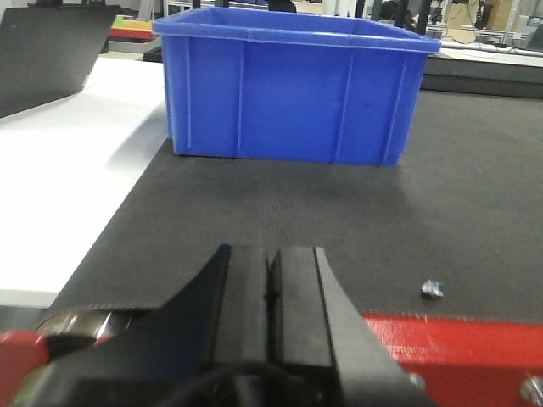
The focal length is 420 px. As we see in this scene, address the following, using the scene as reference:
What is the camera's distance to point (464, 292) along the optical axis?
1.132 feet

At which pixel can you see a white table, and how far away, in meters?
(69, 170), 0.566 meters

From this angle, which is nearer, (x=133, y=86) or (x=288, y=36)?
(x=288, y=36)

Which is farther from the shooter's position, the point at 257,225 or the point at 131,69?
the point at 131,69

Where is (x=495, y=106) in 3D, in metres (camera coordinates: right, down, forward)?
(0.561, -0.189, 1.014)

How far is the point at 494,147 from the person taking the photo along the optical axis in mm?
720

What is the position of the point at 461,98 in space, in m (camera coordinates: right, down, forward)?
(0.512, -0.222, 1.082)

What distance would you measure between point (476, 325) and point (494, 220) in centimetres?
23.3

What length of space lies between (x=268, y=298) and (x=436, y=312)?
271 mm

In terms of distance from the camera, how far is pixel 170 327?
8.1 cm

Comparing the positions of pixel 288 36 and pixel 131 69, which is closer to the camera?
pixel 288 36

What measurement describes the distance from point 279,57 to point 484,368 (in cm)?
39.6

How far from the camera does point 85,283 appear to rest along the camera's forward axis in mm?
332

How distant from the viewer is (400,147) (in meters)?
0.58

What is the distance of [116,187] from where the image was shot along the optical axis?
511 mm

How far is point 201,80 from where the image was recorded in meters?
0.54

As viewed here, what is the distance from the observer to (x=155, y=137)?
68.9 centimetres

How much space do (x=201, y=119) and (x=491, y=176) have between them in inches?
16.23
